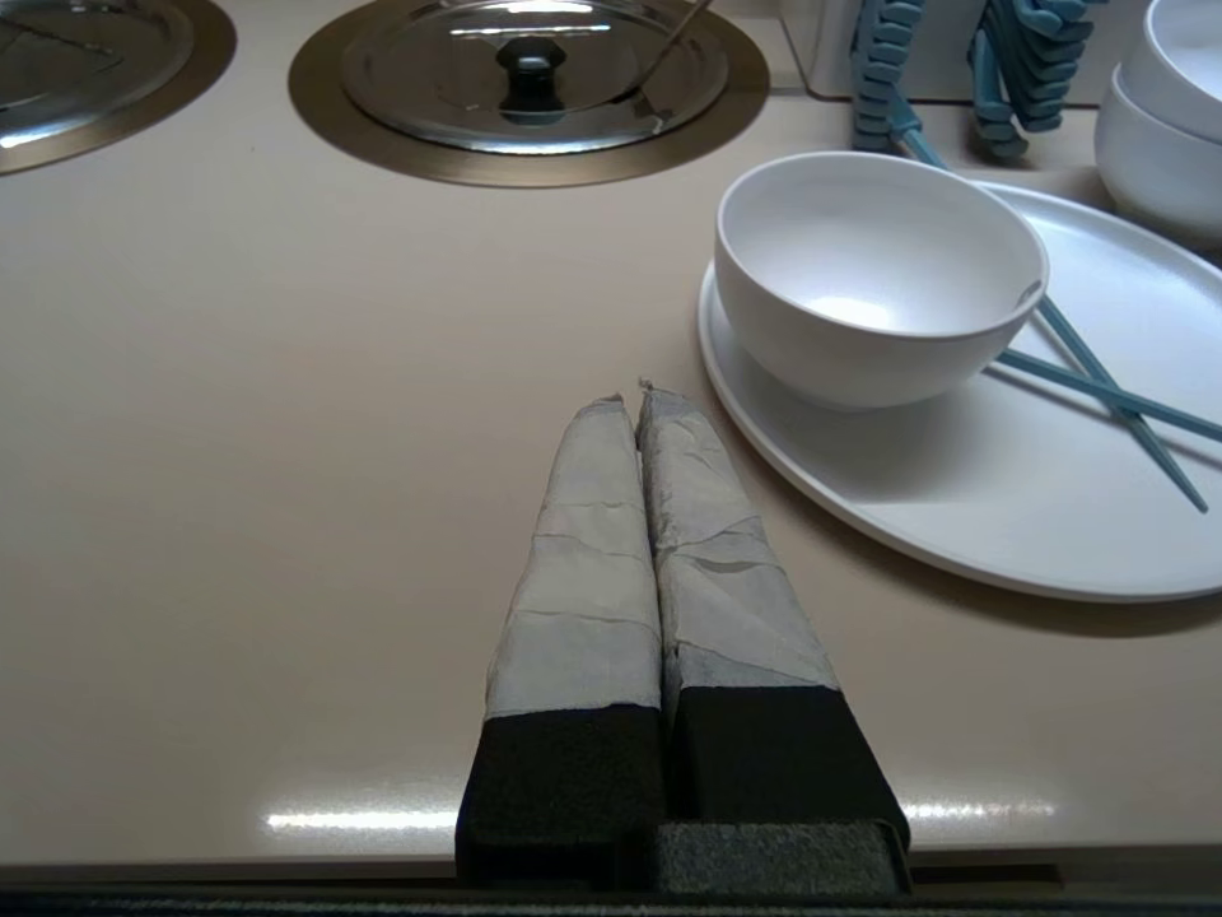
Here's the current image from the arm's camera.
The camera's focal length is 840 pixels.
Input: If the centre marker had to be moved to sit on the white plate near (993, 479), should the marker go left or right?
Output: Right
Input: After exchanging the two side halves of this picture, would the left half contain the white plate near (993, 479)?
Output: Yes
